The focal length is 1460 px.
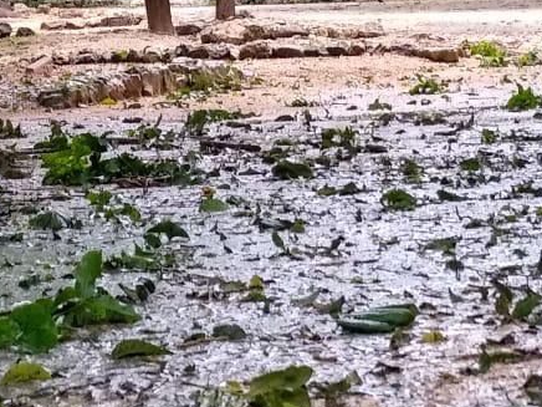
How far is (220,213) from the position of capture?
15.8 feet

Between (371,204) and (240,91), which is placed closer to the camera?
(371,204)

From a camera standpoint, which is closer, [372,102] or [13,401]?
[13,401]

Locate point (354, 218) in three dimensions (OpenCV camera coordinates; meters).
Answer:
(0.26, 0.05, 4.59)

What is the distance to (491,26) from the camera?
56.7 ft

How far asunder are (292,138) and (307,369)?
4.12 m

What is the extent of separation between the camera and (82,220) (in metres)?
4.74

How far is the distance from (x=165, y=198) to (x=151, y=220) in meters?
0.50

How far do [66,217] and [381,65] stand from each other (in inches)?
254

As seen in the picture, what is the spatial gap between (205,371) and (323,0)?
1143 inches

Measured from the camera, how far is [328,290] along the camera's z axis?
3578 millimetres

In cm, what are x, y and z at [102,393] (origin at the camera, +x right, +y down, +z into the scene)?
(-32, 36, 281)

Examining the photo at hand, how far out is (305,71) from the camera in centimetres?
1051

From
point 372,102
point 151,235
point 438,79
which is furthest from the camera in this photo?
point 438,79

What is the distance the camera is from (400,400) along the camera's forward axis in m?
2.67

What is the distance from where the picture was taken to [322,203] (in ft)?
16.1

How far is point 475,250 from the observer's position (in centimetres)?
397

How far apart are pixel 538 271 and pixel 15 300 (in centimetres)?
129

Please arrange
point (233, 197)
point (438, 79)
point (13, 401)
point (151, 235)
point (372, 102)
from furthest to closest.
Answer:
1. point (438, 79)
2. point (372, 102)
3. point (233, 197)
4. point (151, 235)
5. point (13, 401)

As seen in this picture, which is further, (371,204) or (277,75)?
(277,75)

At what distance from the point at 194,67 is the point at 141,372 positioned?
7.16 metres

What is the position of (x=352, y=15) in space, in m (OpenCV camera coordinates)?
(1.26, -2.90, 22.52)

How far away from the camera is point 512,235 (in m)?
4.15
